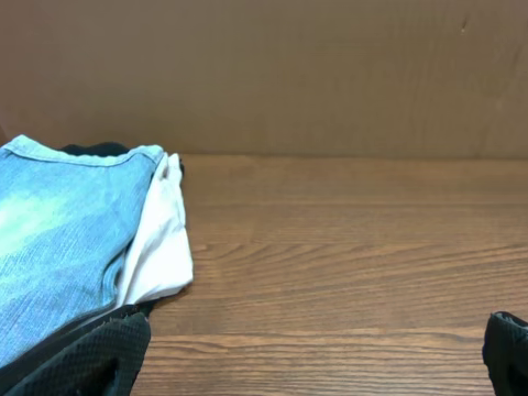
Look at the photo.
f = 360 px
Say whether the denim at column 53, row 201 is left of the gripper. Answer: yes
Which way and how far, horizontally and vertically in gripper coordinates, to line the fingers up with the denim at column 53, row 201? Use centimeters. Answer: left: 29.3 centimeters / down: 10.4 centimeters
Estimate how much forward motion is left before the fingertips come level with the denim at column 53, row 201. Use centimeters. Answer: 27.9 centimeters
